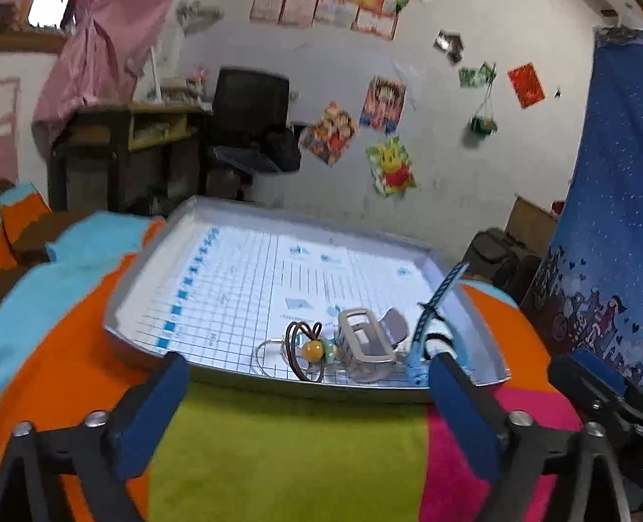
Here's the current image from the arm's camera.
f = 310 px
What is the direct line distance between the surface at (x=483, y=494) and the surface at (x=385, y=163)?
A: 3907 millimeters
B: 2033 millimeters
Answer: B
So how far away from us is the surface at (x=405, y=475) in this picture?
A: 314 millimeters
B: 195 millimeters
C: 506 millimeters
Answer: B
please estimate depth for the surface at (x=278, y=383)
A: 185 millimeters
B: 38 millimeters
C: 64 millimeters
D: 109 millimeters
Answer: A
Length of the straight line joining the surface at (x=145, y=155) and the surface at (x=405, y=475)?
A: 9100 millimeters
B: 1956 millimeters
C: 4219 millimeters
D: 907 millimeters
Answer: B
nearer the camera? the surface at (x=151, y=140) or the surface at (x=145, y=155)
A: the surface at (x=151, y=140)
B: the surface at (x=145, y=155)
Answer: A
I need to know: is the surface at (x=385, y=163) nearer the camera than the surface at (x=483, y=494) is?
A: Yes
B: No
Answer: B
